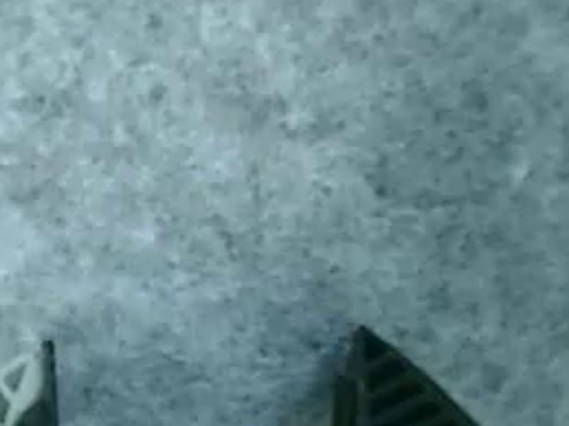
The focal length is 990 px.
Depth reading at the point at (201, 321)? 114 mm
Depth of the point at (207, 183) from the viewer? 110 mm
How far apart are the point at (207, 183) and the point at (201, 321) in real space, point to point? 16 mm
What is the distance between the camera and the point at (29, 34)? 106 mm
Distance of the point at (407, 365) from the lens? 107 mm
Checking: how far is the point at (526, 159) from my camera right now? 114 mm
